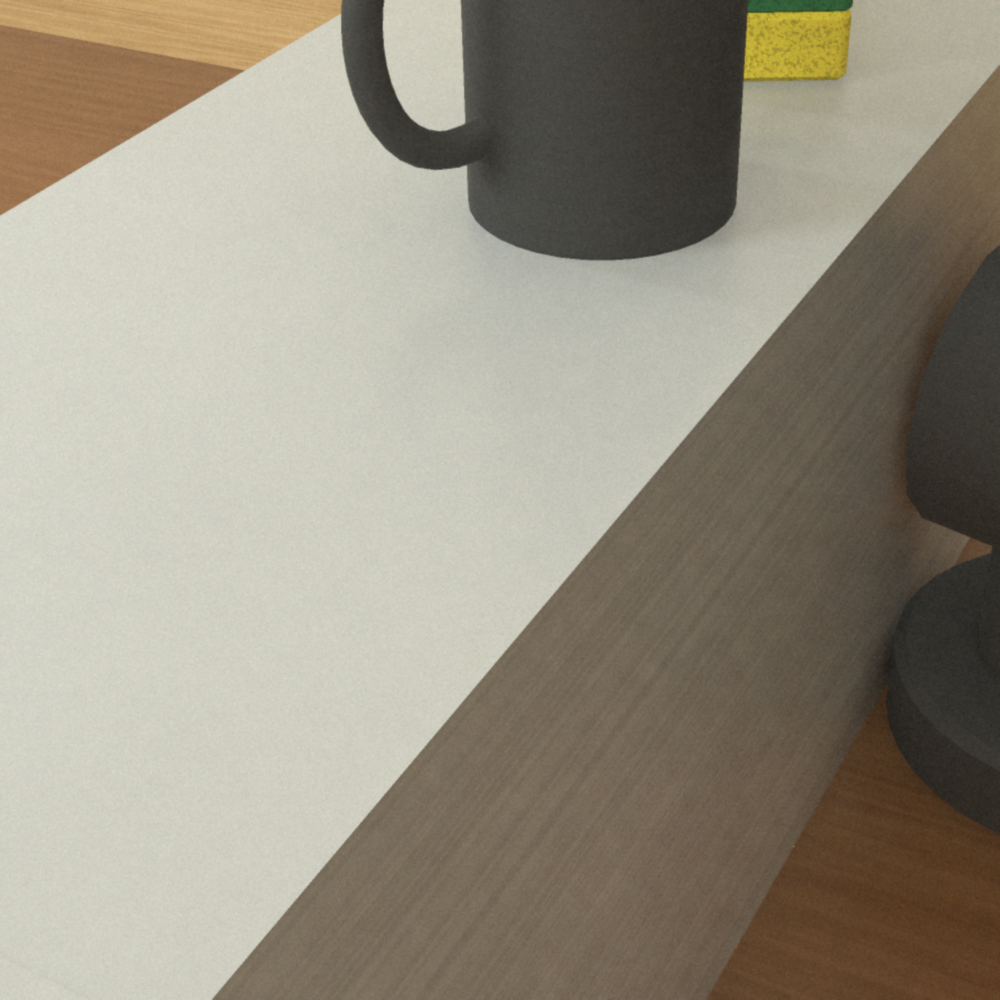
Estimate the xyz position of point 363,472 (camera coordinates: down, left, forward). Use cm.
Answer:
(-0.6, 2.9, 38.0)

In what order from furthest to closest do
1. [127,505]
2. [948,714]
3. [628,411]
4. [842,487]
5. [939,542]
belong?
1. [939,542]
2. [948,714]
3. [842,487]
4. [628,411]
5. [127,505]

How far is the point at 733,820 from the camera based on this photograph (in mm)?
517

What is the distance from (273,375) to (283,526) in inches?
2.35

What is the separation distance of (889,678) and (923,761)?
0.128 ft

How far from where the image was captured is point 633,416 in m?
0.395

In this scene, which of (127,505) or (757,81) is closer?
(127,505)

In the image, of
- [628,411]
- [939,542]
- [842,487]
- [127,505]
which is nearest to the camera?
[127,505]

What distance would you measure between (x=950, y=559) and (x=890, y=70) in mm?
231

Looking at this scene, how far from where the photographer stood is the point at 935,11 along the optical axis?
1.937ft

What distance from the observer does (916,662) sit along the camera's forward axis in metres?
0.620

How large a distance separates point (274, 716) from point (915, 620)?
0.372 metres

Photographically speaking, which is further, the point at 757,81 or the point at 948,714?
the point at 948,714

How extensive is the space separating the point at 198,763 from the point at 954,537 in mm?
459

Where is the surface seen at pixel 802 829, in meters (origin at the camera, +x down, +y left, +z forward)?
(0.112, -0.103, 0.603)

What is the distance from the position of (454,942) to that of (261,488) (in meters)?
0.102

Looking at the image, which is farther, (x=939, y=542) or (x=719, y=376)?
(x=939, y=542)

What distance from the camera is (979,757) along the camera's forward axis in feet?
1.924

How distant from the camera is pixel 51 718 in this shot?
0.320 metres

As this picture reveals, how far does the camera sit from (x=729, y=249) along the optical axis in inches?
18.04

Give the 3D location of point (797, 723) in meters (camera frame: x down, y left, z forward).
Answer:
(0.070, -0.093, 0.555)

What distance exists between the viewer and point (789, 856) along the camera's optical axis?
0.595 metres

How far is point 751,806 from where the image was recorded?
1.744 ft
